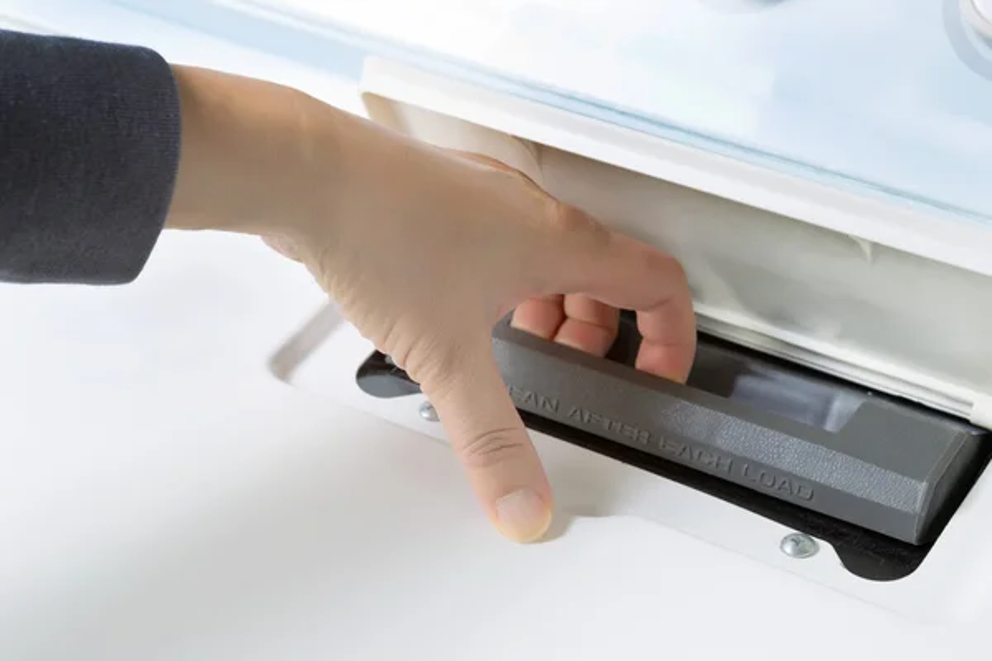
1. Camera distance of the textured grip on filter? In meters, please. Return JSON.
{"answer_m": 0.587}
